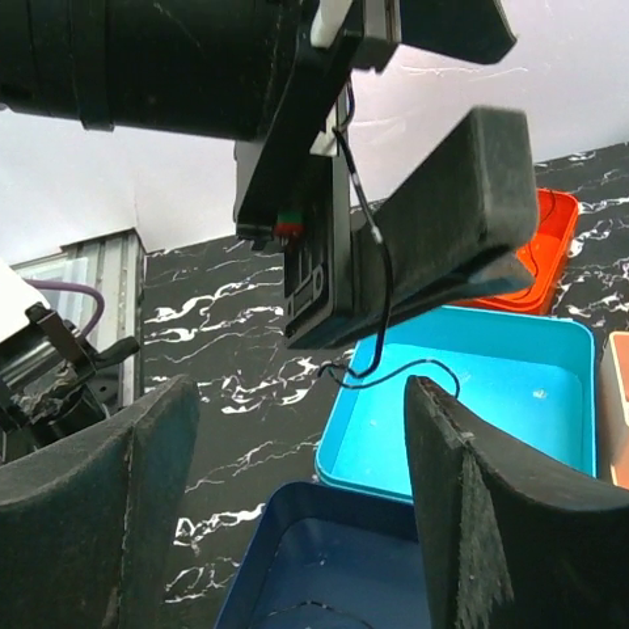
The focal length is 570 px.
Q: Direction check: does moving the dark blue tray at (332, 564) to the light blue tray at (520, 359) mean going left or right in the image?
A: right
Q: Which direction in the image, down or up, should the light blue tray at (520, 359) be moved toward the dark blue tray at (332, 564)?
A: down
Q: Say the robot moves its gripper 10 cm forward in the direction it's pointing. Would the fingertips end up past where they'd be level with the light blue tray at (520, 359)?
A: no
